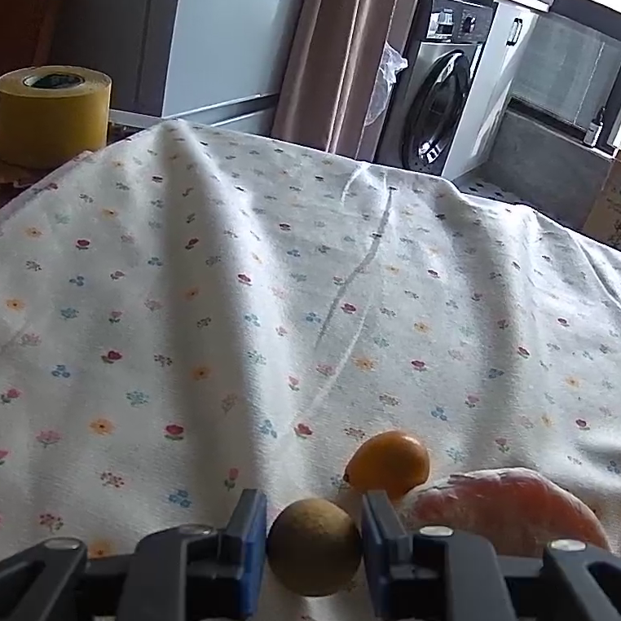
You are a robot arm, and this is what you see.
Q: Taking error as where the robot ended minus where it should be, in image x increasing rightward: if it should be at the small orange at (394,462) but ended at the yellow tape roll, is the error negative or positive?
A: Negative.
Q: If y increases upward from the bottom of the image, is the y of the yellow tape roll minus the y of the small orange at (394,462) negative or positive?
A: Positive.
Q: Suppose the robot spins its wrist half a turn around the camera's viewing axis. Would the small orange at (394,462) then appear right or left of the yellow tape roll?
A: Left.
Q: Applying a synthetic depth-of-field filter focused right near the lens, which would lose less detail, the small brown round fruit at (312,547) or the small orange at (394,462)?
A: The small brown round fruit.
